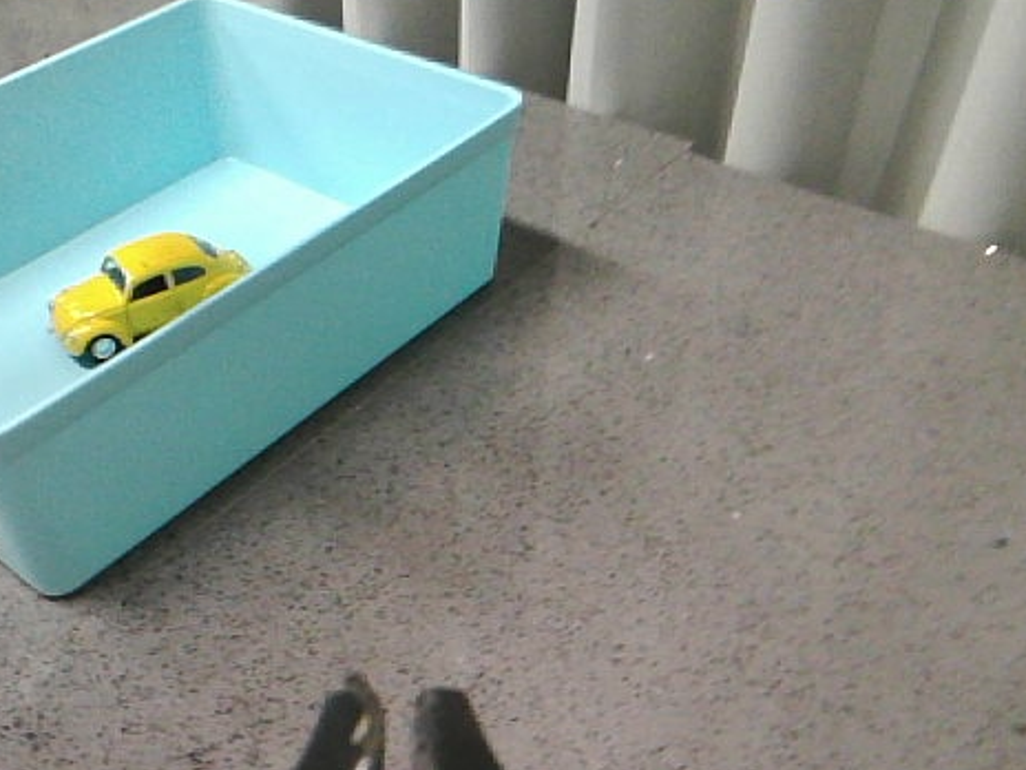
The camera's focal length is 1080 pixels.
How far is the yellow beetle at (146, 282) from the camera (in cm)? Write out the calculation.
Physical size ≈ 8.9 cm
Opposite edges: (60, 337), (208, 244)
Apparent size = √((208 - 60)² + (337 - 244)²) = 175 px
Depth = focal length · physical size / apparent size = 1080 · 8.9 / 175 = 54.9 cm
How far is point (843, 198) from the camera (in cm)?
66.5
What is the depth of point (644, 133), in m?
0.706
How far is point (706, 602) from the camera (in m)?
0.431
